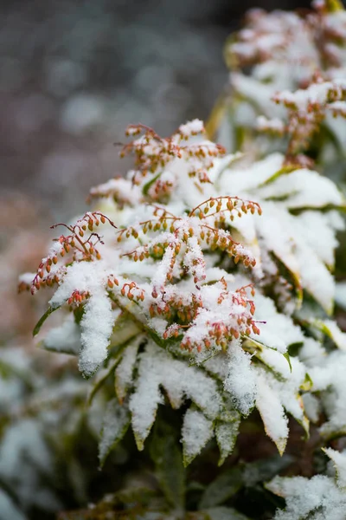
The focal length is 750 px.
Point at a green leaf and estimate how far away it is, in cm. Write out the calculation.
Pixel: (169, 464)
Edges: (159, 420), (179, 510)
Apparent size = sqrt((179 - 159)**2 + (510 - 420)**2) = 92 px
Real size ~ 5.0 cm
Depth = focal length * real size / apparent size = 750 * 5.0 / 92 = 40.8 cm
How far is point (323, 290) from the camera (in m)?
0.399
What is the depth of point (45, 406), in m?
0.506
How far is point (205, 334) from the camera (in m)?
0.330
